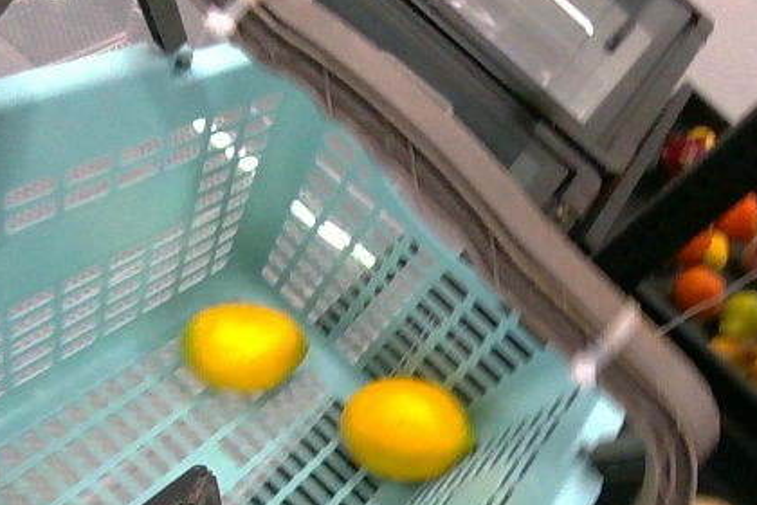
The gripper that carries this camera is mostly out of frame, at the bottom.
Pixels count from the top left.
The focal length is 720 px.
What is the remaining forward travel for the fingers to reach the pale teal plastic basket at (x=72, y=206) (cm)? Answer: 24.9 cm
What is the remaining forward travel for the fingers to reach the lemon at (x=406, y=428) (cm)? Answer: 29.4 cm
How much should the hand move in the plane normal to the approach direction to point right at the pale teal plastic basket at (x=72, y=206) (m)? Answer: 0.182 m to the left; 0.043 m down
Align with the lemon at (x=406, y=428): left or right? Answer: left
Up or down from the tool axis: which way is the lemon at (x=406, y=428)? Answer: down
